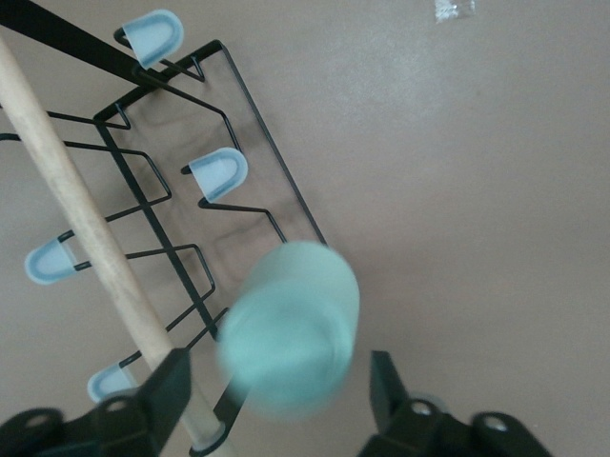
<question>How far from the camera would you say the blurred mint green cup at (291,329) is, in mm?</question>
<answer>165 mm.</answer>
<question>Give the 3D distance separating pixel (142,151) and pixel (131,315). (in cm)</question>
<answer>20.3 cm.</answer>
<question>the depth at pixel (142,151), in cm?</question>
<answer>32.8 cm.</answer>
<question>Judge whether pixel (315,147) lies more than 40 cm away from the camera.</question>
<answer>No.</answer>
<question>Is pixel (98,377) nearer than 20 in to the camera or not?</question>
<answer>Yes.</answer>
